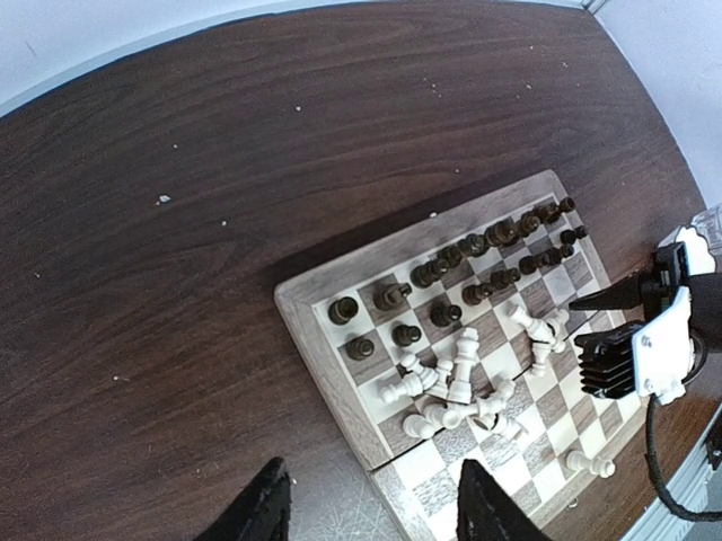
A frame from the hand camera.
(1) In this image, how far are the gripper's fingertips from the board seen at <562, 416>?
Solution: ~26.4 centimetres
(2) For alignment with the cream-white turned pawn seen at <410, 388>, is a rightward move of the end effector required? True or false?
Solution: true
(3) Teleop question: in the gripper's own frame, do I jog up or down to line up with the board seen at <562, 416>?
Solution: down
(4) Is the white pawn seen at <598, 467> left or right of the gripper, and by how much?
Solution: right: 18.2 centimetres
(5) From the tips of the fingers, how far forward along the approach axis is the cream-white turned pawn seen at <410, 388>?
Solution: ~13.2 centimetres
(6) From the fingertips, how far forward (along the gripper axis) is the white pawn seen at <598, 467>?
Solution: ~10.1 centimetres
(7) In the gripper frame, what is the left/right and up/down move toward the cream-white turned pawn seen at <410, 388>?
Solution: right: 2.3 centimetres; down: 7.9 centimetres
